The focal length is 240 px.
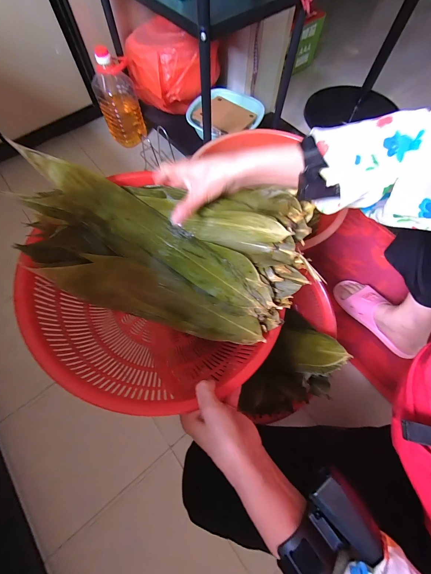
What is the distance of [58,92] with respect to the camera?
3.052ft

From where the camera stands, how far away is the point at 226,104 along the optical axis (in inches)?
31.85

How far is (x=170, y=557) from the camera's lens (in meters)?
0.539

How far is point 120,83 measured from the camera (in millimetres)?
830

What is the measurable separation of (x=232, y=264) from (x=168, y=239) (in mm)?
135

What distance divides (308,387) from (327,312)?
148 millimetres

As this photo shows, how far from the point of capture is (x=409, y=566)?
203mm

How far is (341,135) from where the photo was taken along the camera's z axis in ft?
0.900

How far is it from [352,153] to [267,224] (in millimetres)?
125

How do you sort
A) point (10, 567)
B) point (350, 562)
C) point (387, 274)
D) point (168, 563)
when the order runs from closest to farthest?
1. point (350, 562)
2. point (10, 567)
3. point (168, 563)
4. point (387, 274)

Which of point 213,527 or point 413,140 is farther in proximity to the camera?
point 213,527

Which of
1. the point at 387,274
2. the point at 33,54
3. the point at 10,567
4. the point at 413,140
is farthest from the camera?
the point at 33,54

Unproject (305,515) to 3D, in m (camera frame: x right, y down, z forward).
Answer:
(0.086, 0.219, 0.230)

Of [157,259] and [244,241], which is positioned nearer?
[244,241]

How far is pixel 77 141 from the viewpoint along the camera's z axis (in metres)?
0.947

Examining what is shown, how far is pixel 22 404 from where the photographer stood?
610 millimetres

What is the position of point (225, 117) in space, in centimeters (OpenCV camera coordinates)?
(3.2, -54.5, 76.7)

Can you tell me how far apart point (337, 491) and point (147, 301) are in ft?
1.182

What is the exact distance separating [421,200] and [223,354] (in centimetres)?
32.4

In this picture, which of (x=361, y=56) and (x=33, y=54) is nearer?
(x=33, y=54)

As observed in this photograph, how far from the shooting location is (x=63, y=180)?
1.090 ft

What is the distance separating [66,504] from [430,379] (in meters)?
0.734

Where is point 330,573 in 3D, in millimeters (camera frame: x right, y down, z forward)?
(96, 238, 200)
